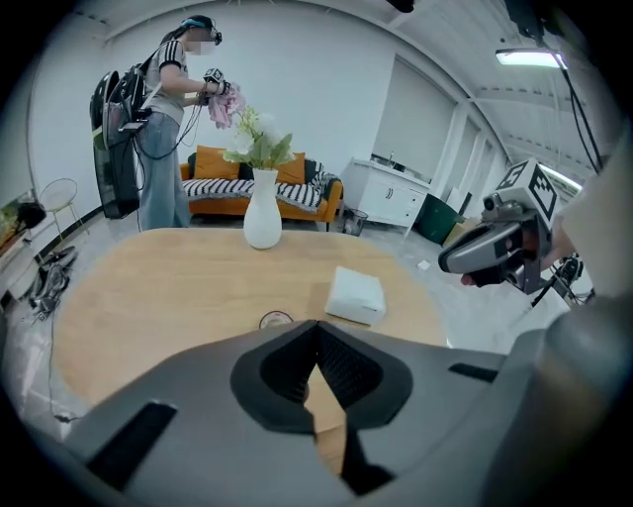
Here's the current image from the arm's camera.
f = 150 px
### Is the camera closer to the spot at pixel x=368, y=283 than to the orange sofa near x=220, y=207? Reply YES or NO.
YES

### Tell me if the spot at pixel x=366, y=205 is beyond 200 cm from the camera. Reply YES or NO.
NO

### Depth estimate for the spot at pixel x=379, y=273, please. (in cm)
40.4

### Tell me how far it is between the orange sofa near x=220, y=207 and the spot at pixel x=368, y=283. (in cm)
129.4

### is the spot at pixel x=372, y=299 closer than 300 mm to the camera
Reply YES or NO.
YES

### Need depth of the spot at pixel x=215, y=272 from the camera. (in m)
0.290

